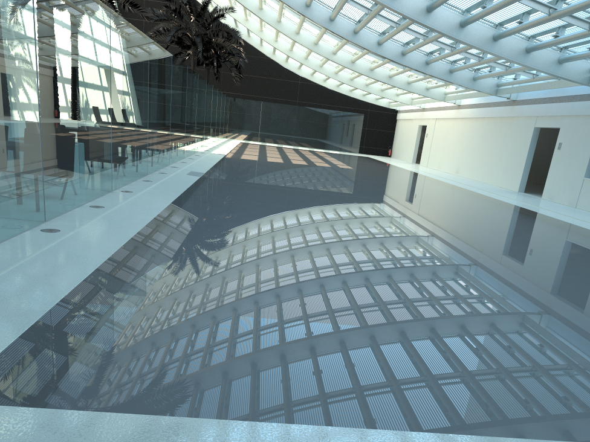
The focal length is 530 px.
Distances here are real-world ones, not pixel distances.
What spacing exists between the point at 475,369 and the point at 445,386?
43 centimetres

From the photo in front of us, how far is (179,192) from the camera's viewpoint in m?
10.0

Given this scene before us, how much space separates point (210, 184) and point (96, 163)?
3.93 m

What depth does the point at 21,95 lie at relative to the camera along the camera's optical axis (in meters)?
5.50

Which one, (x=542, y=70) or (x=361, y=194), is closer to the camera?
(x=361, y=194)

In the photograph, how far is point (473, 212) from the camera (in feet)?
40.6

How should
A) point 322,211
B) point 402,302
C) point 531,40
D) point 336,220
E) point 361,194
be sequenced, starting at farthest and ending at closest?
point 531,40
point 361,194
point 322,211
point 336,220
point 402,302

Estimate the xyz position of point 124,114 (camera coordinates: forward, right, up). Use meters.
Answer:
(9.53, -2.91, 1.77)

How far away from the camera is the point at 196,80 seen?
19.1 meters

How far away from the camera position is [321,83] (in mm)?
38554

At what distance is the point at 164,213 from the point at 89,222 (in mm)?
1431

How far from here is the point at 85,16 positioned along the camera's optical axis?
291 inches

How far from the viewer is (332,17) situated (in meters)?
19.8

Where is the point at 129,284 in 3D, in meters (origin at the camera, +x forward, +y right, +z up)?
(4.38, -1.38, -0.53)

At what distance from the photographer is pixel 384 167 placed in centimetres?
2651

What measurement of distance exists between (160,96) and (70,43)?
236 inches

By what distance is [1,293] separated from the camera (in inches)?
150

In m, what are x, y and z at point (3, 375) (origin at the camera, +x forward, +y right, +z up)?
(2.66, -1.52, -0.80)

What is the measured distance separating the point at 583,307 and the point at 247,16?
28.7 m

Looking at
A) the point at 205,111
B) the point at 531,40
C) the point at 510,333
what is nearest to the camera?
the point at 510,333

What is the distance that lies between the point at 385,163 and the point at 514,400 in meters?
27.9
